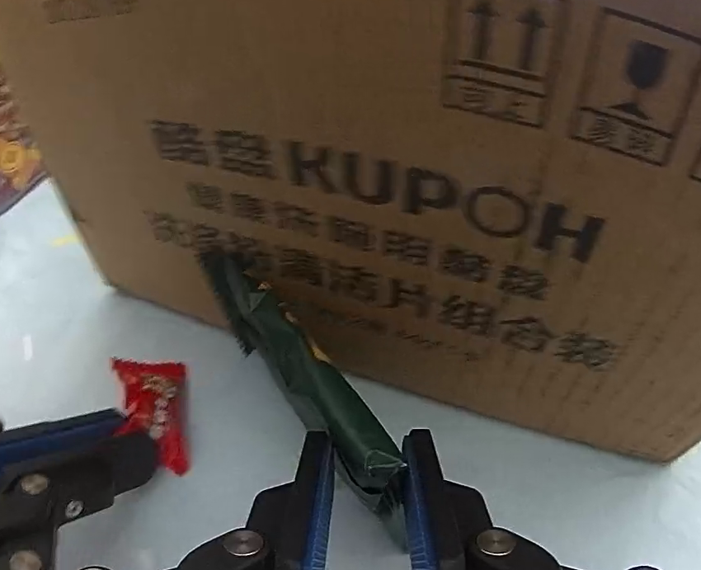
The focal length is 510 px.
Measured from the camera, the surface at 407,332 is thirteen centimetres away.
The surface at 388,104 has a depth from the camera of eight centimetres.
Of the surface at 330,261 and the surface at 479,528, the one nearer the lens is the surface at 479,528.
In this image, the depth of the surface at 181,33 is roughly nine centimetres.
